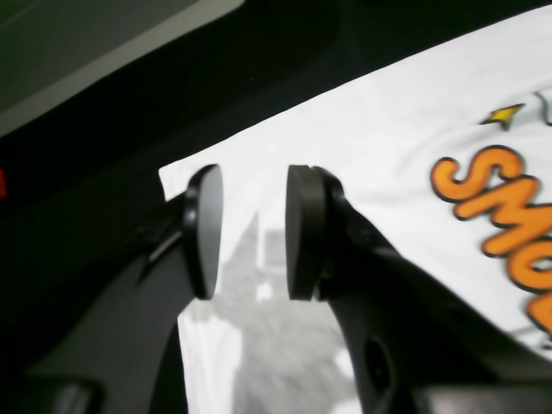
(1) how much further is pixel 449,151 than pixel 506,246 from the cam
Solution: 3.9 cm
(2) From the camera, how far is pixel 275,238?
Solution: 28.1 cm
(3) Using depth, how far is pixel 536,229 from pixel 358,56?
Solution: 22.0 cm
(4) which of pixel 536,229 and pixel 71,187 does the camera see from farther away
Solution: pixel 71,187
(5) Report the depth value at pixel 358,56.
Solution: 32.3 cm
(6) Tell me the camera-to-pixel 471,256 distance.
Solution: 22.2 cm
